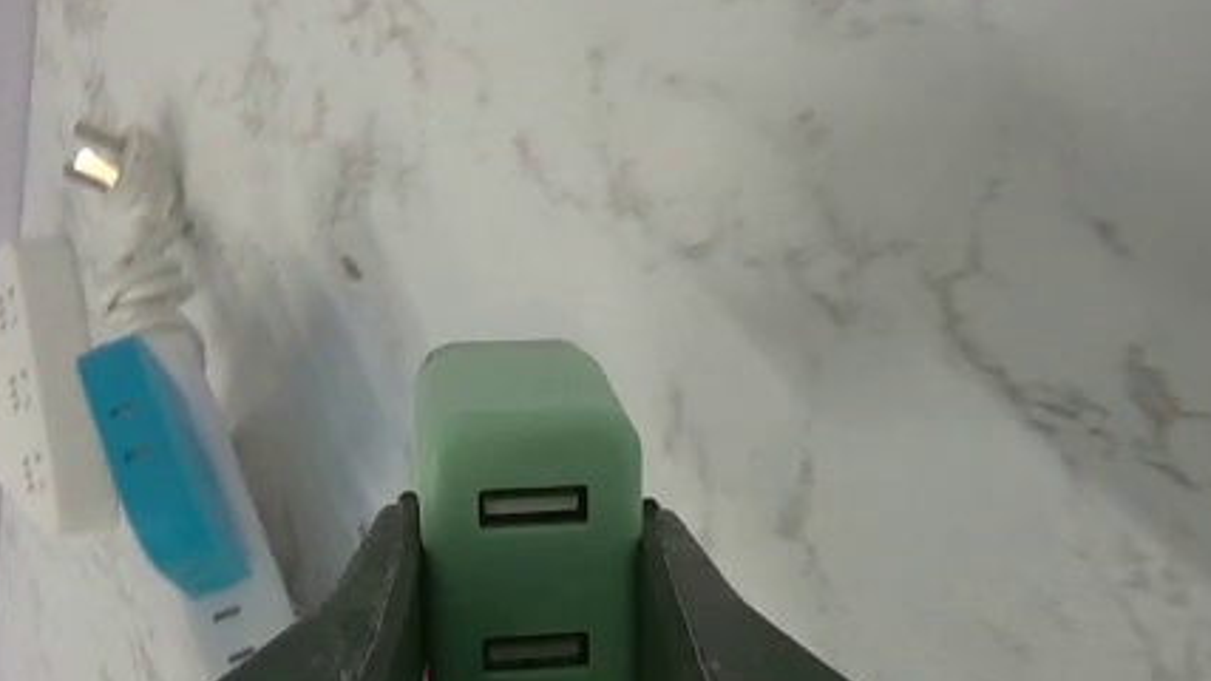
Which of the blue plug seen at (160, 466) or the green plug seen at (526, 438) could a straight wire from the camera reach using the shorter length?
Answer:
The green plug
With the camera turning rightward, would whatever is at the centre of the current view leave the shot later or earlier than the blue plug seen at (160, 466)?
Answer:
Later
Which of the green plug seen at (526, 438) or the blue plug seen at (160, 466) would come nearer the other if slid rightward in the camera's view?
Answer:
The blue plug
